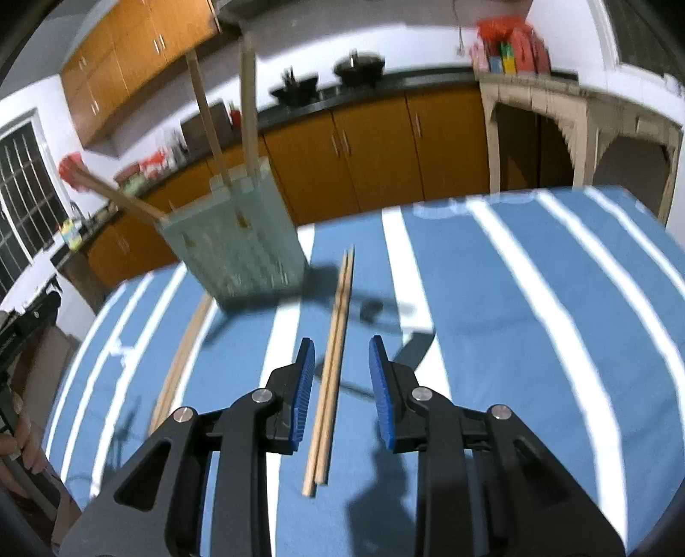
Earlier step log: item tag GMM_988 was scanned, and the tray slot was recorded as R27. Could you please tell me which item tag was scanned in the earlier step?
The item tag scanned was GMM_988.
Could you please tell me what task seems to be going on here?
The gripper seems to be picking up thin wooden sticks, perhaps to put them in the container.
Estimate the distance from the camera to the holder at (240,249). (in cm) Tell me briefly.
About 25.0 centimetres.
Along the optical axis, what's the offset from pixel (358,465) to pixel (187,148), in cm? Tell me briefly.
My estimate is 150.9 centimetres.
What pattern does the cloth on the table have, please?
Blue and white stripes
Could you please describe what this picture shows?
A black gripper with blue pads reaches over a blue and white striped surface holding thin wooden sticks and a grey-green container with more sticks in it, with a kitchen counter and wooden cabinets behind.
